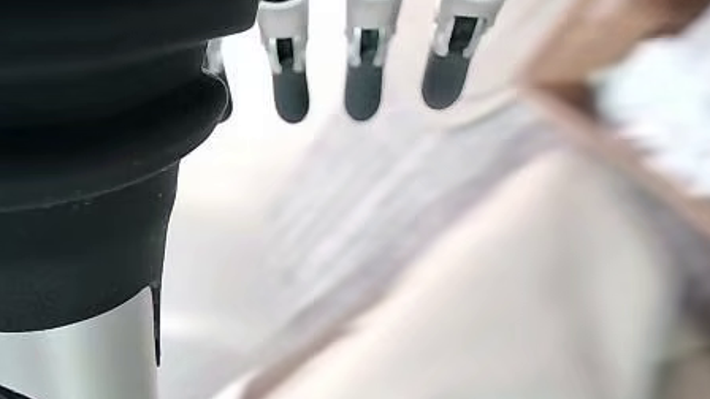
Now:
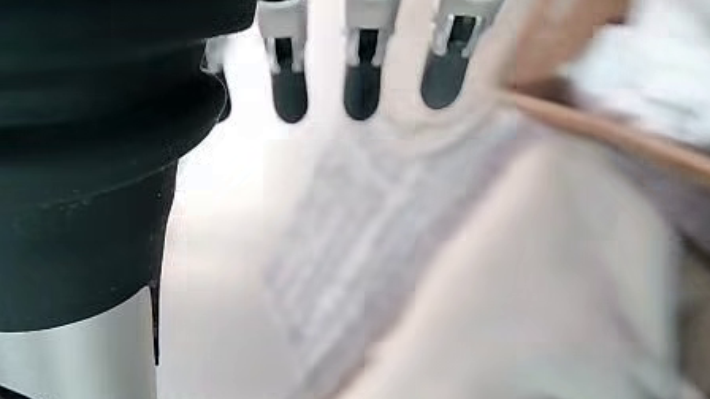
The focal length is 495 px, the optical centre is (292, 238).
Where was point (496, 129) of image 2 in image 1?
[523, 114]
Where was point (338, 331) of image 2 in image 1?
[329, 284]
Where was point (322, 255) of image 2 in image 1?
[327, 207]
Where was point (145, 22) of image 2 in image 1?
on the gripper
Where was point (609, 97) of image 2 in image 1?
[635, 119]
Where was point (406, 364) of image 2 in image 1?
[372, 353]
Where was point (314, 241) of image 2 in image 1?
[322, 191]
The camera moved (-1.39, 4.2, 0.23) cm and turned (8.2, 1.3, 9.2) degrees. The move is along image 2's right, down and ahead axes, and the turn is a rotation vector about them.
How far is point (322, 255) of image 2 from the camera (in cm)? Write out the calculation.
In image 1: (327, 207)
Lens distortion: small
With the camera's turn undone = (327, 207) rotated by (-8.2, -1.3, -9.2) degrees = (316, 273)
Parallax in y = 273 - 255 = 18 px
Pixels from centre = 273 - 238 = 35 px
Depth = (focal length × move down - pixels from centre × move ahead) / parallax = (495 × 4.2 - 35 × 0.23) / 18 = (2079 - 8.05) / 18 = 2070.95 / 18 = 115.1 cm
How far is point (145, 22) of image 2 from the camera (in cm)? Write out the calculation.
In image 1: it moves with the camera, so can't triangulate
Estimated depth ≈ 5.2 cm
